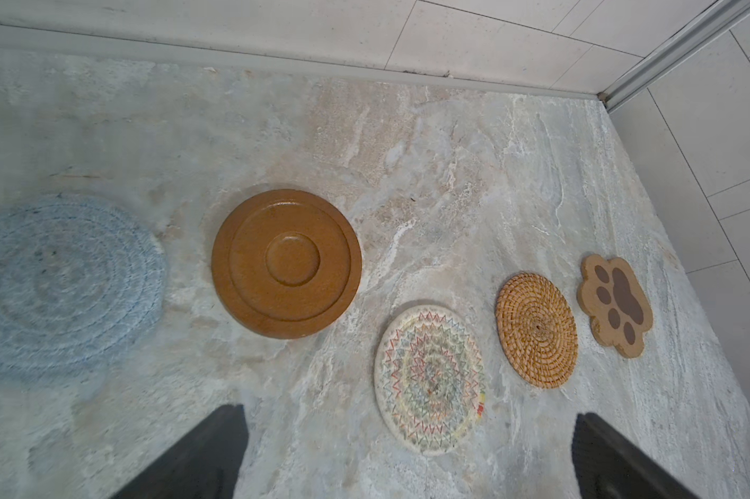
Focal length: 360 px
The side offset from the fingertips to the paw coaster @ [613, 301] works out to 25.1 centimetres to the right.
I need to move sideways to line up with the brown disc @ [288, 248], and the move is 9.4 centimetres to the left.
Distance from the fingertips to the grey-blue woven coaster @ [47, 283]: 24.2 centimetres.
For the fingertips to be even with the paw coaster @ [613, 301], the arm must advance 28.2 centimetres.
